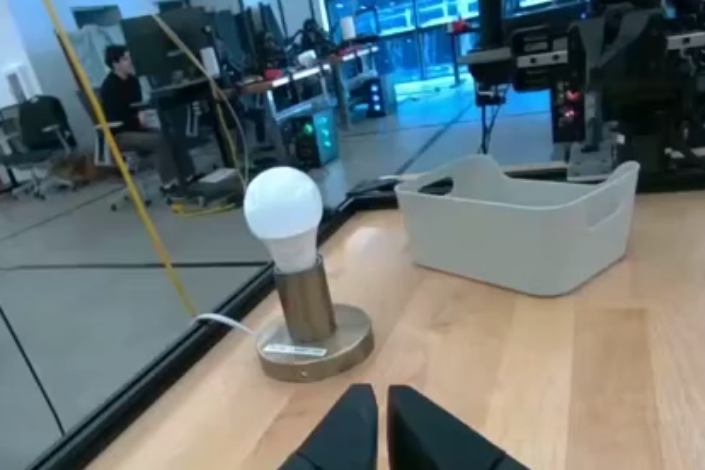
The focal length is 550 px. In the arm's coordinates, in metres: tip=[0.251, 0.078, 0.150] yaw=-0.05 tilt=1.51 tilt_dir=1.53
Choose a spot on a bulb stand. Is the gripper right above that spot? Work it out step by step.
Bulb stand: pixel (315, 343)
Where the gripper would land: below the image
Error right in the image ~ -0.047 m
Error up in the image ~ 0.302 m
Image right, in the arm's axes = (cos(yaw), sin(yaw)) = (cos(-0.05), sin(-0.05)) = (0.999, -0.050)
Image up, in the arm's axes = (-sin(yaw), cos(yaw)) = (0.050, 0.999)
Move = error right * image right + error up * image up = -0.047 * (0.999, -0.050) + 0.302 * (0.050, 0.999) = (-0.032, 0.304) m
New position = tip + move = (0.251, 0.078) + (-0.032, 0.304) = (0.219, 0.382) m
Length of the move = sqrt((-0.032)**2 + 0.304**2) = 0.306 m
Lined up (within 0.02 m)? 0.306 >= 0.02, so no
